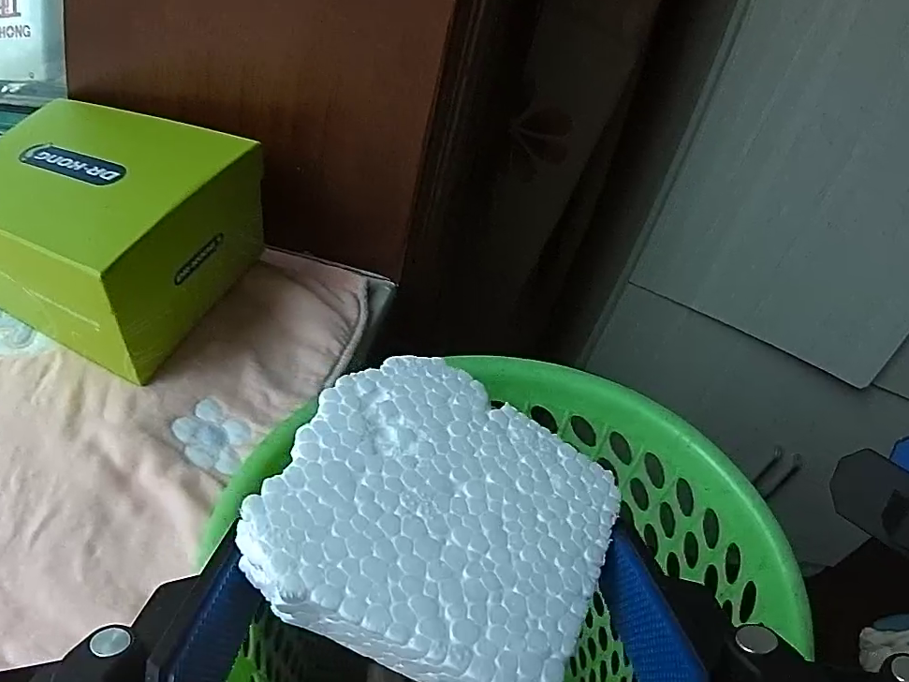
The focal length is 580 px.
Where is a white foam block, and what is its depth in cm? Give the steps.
Location: (437, 535)
Edge pixels: (292, 458), (591, 594)
Apparent size = √((591 - 292)² + (594 - 458)²) = 328 px
Real size ≈ 6.1 cm
Depth = focal length × real size / apparent size = 580 × 6.1 / 328 = 10.8 cm
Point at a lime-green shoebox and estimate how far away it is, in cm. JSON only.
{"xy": [104, 226], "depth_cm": 25.4}
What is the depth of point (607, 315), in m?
0.644
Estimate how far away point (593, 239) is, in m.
0.689
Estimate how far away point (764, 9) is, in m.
0.367
